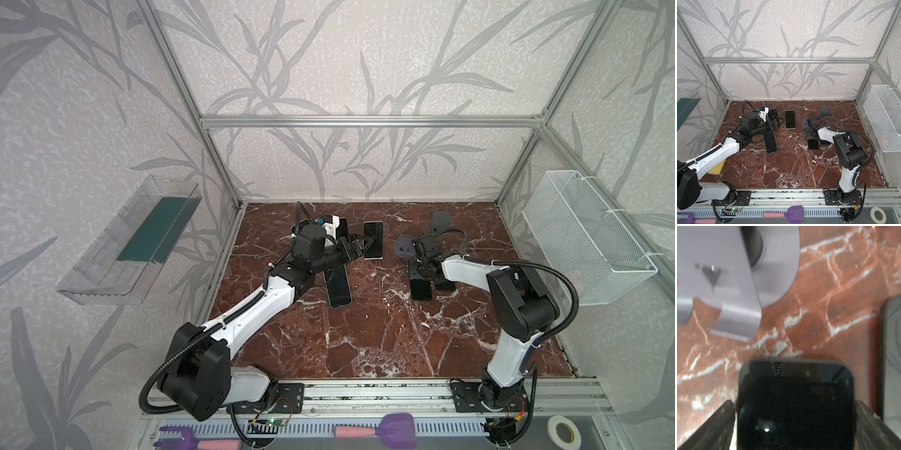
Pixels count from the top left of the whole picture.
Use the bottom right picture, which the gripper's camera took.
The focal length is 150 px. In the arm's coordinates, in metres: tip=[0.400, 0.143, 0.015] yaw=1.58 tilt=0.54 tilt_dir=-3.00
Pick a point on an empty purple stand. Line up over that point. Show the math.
Empty purple stand: at (688, 235)
Going straight down, the gripper lands at: (789, 407)
Offset right in the image ≈ -0.026 m
Offset up in the image ≈ 0.071 m
Image right, in the arm's axes = (cos(yaw), sin(yaw)) = (cos(1.58), sin(1.58)) = (-0.009, 1.000)
Image up, in the arm's axes = (-sin(yaw), cos(yaw)) = (-1.000, -0.009)
Move = offset right × image right + offset up × image up = -0.026 × (-0.009, 1.000) + 0.071 × (-1.000, -0.009) = (-0.071, -0.027) m
Target = tip + move = (0.400, 0.143) + (-0.071, -0.027) = (0.329, 0.116) m
Distance to move = √((-0.071)² + (-0.027)²) = 0.076 m
Lined up to begin with (within 0.02 m)? 0.076 ≥ 0.02, so no
